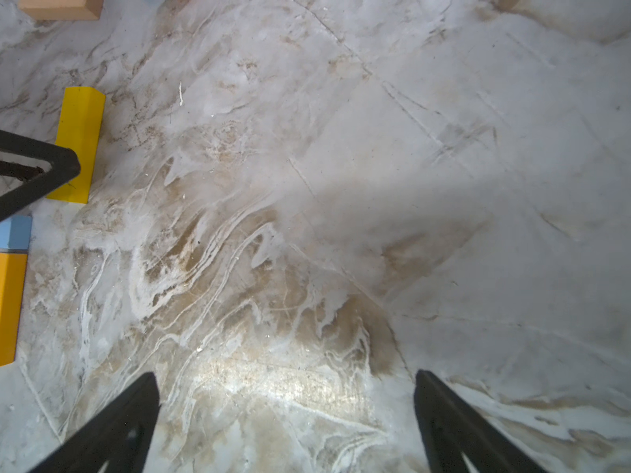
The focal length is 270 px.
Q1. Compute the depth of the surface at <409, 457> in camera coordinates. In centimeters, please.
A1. roughly 15.1cm

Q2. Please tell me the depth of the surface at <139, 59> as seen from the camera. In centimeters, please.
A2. roughly 20.7cm

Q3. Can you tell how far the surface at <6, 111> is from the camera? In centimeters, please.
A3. roughly 23.5cm

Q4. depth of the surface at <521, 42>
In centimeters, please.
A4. roughly 15.8cm

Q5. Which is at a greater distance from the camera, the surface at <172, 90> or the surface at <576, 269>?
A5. the surface at <172, 90>

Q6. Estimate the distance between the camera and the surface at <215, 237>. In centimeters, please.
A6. roughly 18.2cm

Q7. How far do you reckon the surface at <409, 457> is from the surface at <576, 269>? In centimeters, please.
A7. roughly 12.4cm

